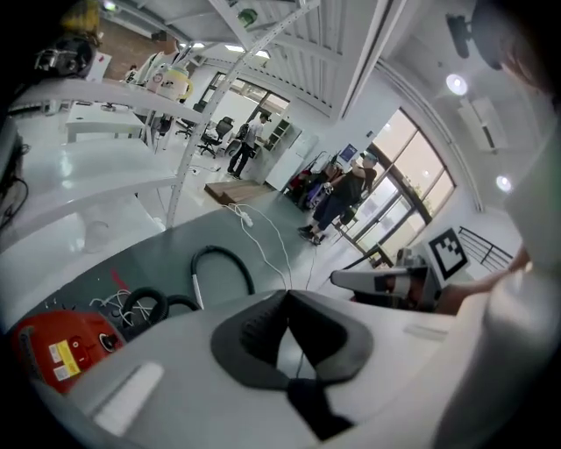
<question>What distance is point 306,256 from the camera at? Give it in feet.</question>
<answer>The depth is 5.6 ft.</answer>
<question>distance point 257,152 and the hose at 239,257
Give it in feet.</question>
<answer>Somewhere around 10.3 ft.</answer>
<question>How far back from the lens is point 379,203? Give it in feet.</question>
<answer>12.0 ft or so.</answer>
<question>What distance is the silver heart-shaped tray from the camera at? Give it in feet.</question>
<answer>No silver heart-shaped tray in view, so I can't say.</answer>
